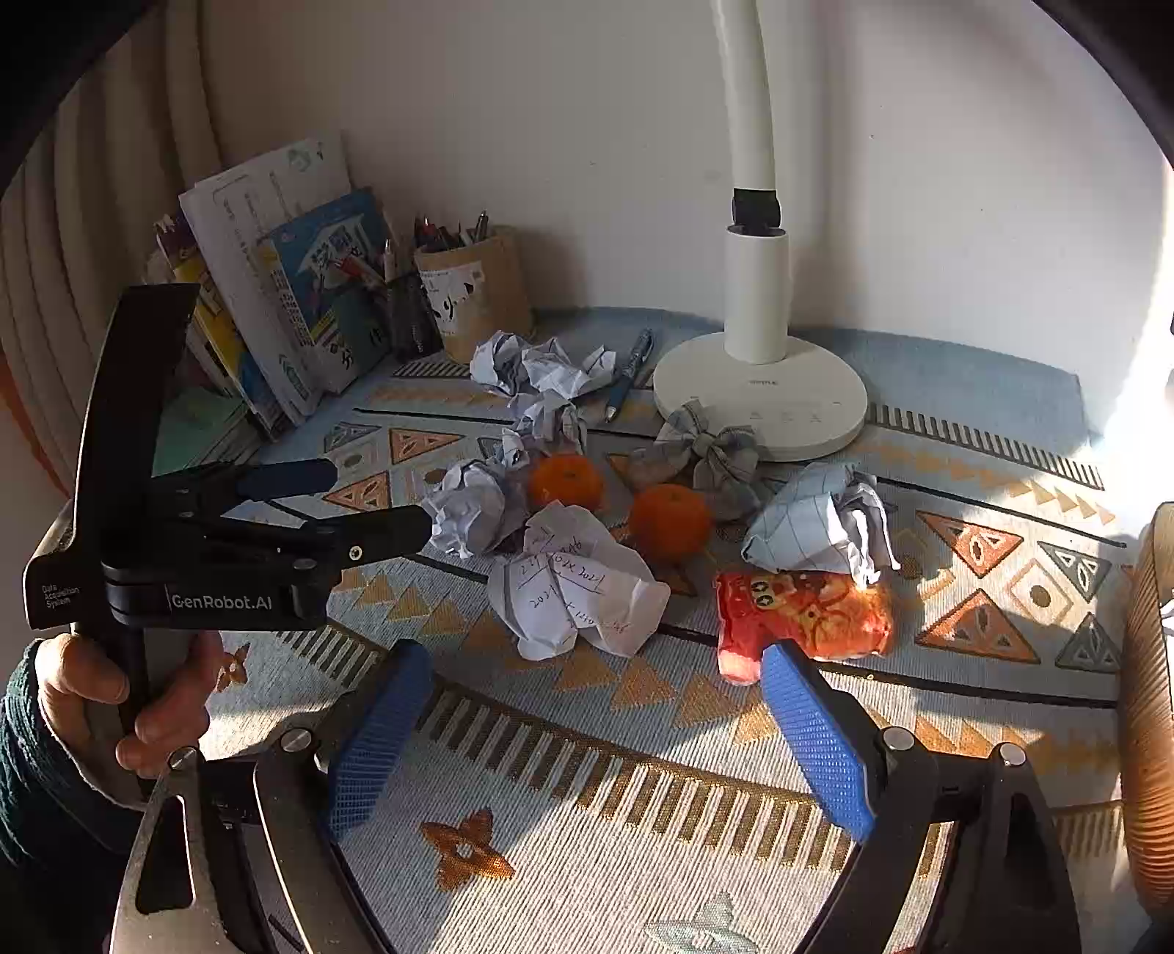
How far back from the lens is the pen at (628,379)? 33 cm
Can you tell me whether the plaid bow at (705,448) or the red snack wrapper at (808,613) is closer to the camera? the red snack wrapper
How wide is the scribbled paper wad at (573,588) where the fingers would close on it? 6 cm
